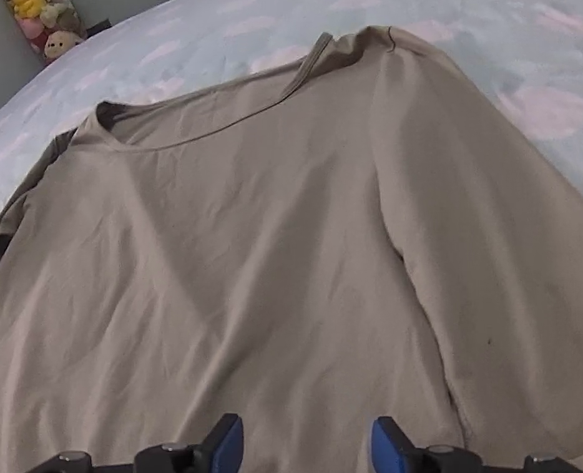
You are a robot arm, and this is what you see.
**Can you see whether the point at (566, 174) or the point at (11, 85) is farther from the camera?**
The point at (11, 85)

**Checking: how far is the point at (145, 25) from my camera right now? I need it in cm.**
Around 91.3 centimetres

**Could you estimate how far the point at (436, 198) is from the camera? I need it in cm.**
Around 23.1 centimetres

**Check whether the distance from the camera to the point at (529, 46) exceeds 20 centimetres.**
Yes

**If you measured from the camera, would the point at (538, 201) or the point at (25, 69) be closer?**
The point at (538, 201)

